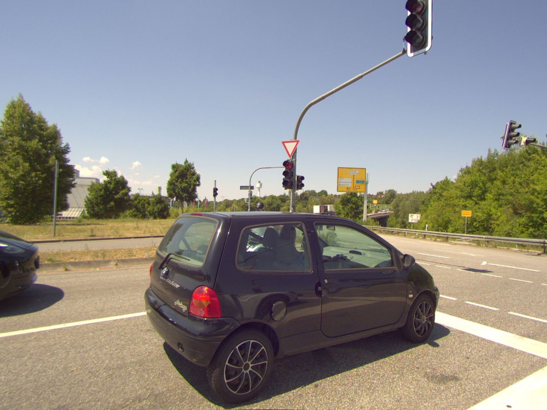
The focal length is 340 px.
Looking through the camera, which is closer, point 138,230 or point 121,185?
point 138,230

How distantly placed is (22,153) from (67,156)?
259cm

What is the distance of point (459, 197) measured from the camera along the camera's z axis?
135ft

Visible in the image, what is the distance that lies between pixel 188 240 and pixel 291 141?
37.3 feet

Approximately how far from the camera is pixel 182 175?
44.6 metres

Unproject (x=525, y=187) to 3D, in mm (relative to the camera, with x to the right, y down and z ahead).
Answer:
(22549, -1495, 30325)

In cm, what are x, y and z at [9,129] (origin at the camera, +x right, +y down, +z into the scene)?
(-1751, -483, 2224)

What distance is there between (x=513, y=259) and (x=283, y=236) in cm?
1317

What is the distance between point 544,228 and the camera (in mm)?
26894

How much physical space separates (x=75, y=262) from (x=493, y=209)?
38853mm

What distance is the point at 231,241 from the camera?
2.68m

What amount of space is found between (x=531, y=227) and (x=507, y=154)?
14138 mm

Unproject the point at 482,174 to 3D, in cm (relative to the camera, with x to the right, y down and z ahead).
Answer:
(2457, -346, 3973)

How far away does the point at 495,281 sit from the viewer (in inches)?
301

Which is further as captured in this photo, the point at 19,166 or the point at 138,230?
the point at 19,166

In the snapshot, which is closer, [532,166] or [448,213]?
[532,166]

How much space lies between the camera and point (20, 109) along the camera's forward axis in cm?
2208

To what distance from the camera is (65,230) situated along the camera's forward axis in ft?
52.4

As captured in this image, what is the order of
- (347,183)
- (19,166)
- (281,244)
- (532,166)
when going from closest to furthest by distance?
(281,244), (19,166), (532,166), (347,183)

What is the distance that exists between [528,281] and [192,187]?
40537mm

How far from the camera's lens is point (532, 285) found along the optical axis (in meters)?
7.32

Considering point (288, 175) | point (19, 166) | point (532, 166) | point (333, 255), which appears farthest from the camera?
point (532, 166)

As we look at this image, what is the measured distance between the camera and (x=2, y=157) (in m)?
22.3
